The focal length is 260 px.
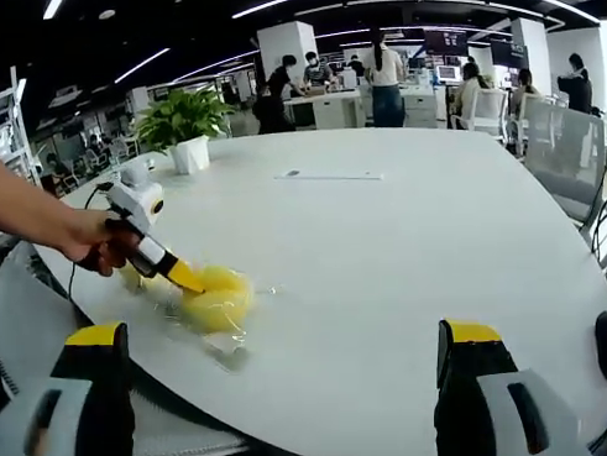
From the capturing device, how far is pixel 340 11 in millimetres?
3857

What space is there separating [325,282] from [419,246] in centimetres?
15.7

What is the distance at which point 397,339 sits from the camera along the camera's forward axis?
244 mm

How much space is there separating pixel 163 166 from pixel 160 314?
43.16 inches

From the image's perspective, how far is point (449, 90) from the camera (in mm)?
2413

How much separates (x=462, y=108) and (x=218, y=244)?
2491mm

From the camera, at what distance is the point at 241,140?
4.546 feet

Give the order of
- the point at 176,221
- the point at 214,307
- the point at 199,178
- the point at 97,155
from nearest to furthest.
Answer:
the point at 214,307
the point at 176,221
the point at 199,178
the point at 97,155

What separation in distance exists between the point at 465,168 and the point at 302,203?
18.41 inches

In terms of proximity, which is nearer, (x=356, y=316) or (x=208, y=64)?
(x=356, y=316)

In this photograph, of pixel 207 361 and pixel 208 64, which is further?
pixel 208 64

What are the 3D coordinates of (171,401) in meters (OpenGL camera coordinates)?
(-0.131, -0.183, -0.201)

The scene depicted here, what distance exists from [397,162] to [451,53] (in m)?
2.74

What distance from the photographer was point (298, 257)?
15.50 inches

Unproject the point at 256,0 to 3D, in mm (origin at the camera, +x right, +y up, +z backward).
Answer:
(-648, 3508, -2839)

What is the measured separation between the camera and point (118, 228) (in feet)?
0.86

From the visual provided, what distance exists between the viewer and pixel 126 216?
0.27 metres

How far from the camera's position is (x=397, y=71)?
2.23 metres

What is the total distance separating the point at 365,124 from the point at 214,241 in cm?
320.4

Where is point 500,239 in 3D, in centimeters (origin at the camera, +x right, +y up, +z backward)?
(32.6, -2.3, -34.1)

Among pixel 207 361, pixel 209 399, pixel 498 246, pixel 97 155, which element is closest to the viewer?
pixel 209 399

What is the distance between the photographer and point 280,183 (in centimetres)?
67.7
